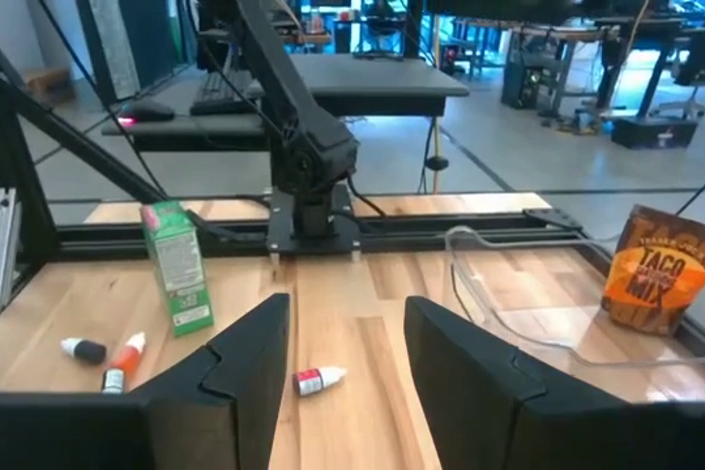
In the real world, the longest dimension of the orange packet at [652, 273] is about 0.12 metres.
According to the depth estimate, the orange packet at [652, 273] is 0.41 metres from the camera.
